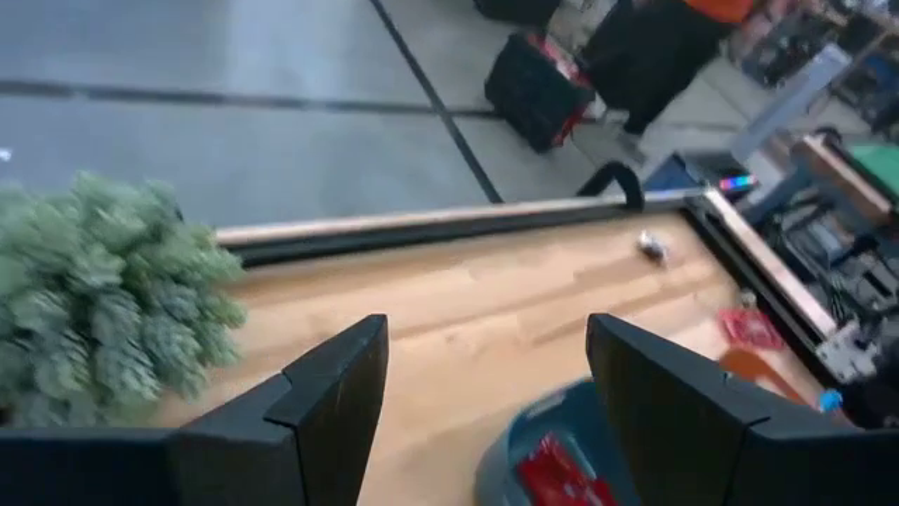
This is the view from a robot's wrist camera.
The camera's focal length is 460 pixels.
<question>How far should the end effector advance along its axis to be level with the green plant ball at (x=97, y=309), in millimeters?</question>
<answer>The green plant ball at (x=97, y=309) is 100 mm ahead.</answer>
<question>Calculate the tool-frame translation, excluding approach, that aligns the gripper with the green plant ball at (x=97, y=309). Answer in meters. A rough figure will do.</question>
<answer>In the end effector's frame, pointing the fingers straight at the green plant ball at (x=97, y=309) calls for a shift of 0.18 m left and 0.04 m down.</answer>
